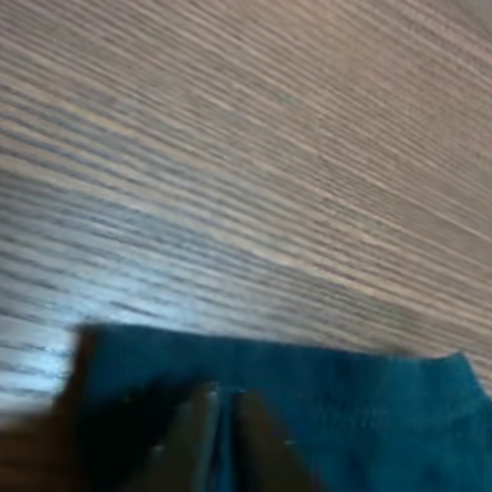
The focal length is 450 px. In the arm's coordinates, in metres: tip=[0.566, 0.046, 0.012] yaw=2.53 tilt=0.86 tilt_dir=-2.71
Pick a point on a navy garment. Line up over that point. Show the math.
Navy garment: at (395, 422)
Going straight down, the gripper lands at: (185, 398)
Offset right in the picture ≈ 0.075 m
Offset up in the picture ≈ -0.010 m
Picture right, in the arm's axes = (cos(yaw), sin(yaw)) = (cos(2.53), sin(2.53)) = (-0.819, 0.574)
Picture up, in the arm's axes = (-sin(yaw), cos(yaw)) = (-0.574, -0.819)
Move = offset right · picture right + offset up · picture up = 0.075 · (-0.819, 0.574) + (-0.010) · (-0.574, -0.819) = (-0.056, 0.051) m
Goal = tip + move = (0.566, 0.046) + (-0.056, 0.051) = (0.510, 0.097) m
Distance to move = √((-0.056)² + 0.051²) = 0.076 m
Lined up to begin with (within 0.02 m)? 0.076 ≥ 0.02, so no
